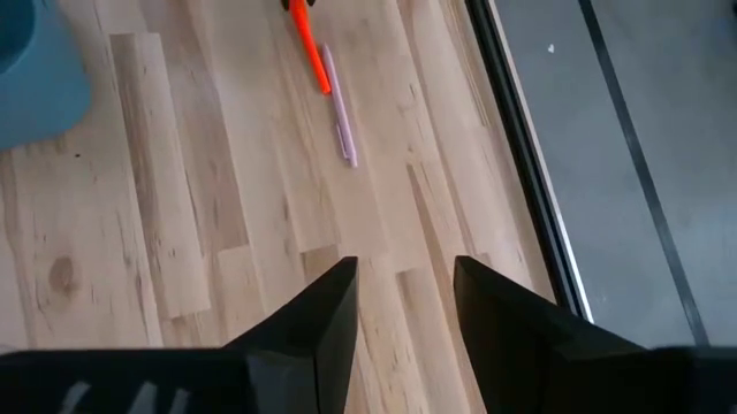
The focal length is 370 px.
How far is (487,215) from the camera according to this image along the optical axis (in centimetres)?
45.0

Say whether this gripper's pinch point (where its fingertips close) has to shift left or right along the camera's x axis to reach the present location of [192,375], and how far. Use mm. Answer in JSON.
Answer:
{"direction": "left", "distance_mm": 28}

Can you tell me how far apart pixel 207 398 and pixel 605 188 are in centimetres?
200.4

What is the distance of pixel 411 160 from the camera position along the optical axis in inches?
16.95

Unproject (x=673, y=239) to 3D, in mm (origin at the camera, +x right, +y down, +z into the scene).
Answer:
(1444, 156, 1794)

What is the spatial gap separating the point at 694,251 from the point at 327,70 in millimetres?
2180

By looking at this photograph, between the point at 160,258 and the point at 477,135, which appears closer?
the point at 160,258

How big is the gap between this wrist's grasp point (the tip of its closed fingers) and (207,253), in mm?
294

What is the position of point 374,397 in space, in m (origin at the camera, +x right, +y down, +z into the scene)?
(0.000, 0.190, 0.373)

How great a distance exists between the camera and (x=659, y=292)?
1715 mm

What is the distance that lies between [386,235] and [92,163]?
0.942 feet

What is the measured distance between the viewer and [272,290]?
1.177 ft

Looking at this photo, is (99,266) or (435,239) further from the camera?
(435,239)

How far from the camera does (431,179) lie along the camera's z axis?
0.436m

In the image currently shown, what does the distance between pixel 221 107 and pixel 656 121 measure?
221.5 centimetres

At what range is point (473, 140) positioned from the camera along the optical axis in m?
0.466

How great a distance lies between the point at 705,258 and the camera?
6.023ft

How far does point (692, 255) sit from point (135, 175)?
232.4cm

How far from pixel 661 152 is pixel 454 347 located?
6.686 ft

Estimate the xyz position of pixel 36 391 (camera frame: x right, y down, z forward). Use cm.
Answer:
(-3.3, 1.8, 3.6)

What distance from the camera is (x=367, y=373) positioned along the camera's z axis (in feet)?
1.230

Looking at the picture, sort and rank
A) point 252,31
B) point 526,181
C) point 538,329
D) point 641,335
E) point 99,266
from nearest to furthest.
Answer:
point 538,329 → point 99,266 → point 252,31 → point 526,181 → point 641,335

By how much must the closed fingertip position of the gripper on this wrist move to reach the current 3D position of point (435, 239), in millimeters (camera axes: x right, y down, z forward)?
(58, 18, 314)

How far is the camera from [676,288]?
1750mm

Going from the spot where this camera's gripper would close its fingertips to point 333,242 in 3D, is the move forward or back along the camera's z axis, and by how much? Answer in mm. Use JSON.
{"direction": "forward", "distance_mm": 276}

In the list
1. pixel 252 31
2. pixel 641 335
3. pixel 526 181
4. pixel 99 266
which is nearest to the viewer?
pixel 99 266

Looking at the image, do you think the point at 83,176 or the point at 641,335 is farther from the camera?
the point at 641,335
